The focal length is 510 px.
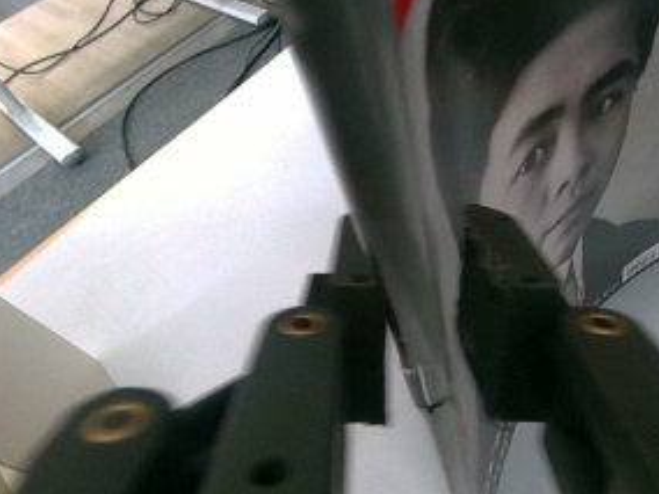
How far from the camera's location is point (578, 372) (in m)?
0.064

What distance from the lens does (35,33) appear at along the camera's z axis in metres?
2.163

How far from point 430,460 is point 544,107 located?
179 millimetres

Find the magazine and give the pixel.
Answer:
(576, 117)

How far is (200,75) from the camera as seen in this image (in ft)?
5.687

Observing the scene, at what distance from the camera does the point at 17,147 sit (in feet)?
5.610

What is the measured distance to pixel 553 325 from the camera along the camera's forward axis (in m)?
0.076

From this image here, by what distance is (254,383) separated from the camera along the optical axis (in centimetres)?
6.7

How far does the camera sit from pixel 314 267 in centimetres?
32.3

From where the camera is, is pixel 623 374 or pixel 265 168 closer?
pixel 623 374

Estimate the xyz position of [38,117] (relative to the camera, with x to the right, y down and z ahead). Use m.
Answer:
(-0.922, -0.415, 1.739)

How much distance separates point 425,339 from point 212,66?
180.9cm

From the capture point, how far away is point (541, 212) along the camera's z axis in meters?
0.162

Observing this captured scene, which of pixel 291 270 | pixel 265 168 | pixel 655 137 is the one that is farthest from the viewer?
pixel 265 168

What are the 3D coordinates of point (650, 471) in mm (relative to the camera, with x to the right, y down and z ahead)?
(32, 23, 46)

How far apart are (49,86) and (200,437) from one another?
213.6cm

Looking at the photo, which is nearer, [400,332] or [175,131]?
[400,332]

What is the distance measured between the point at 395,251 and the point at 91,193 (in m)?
1.575
